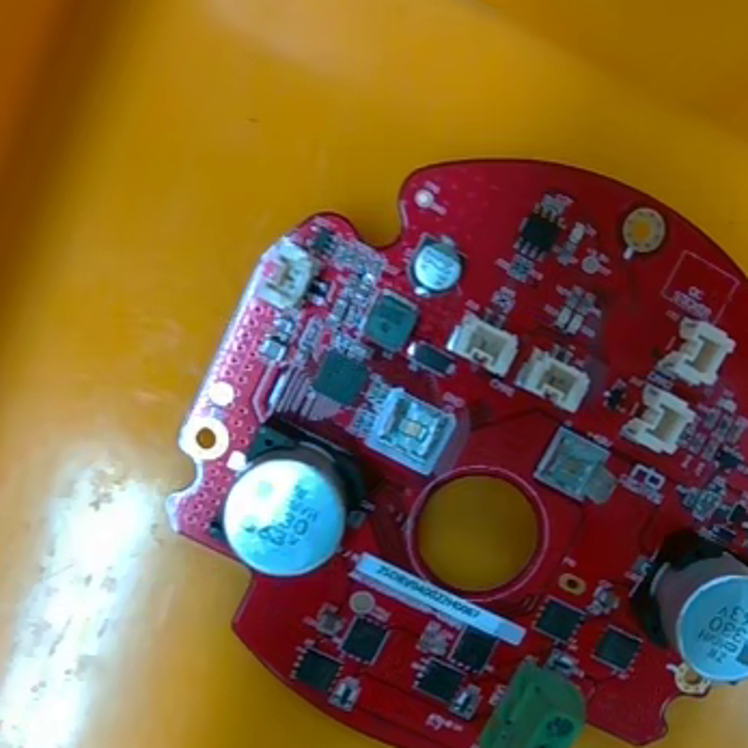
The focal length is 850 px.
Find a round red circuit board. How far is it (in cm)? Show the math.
Position in the image: (494, 514)
Edge pixels: (375, 738), (630, 188)
Size in pixels = sqrt((630 - 375)^2 + (738 - 188)^2) = 606 px
Actual size: about 9.1 cm
Distance = focal length * actual size / size in pixels = 850 * 9.1 / 606 = 12.8 cm
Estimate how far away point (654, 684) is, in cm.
13.5
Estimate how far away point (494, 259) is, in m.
0.118
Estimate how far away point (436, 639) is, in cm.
13.1
